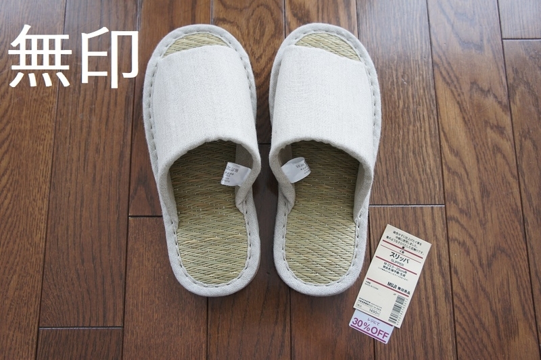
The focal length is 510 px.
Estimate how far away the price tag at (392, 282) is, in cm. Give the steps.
Endpoints: (409, 233), (376, 318)
True size ≈ 8.5 cm
Size in the image = √((409 - 376)² + (318 - 233)²) = 91 px
Distance = focal length · true size / size in the image = 510 · 8.5 / 91 = 47.6 cm
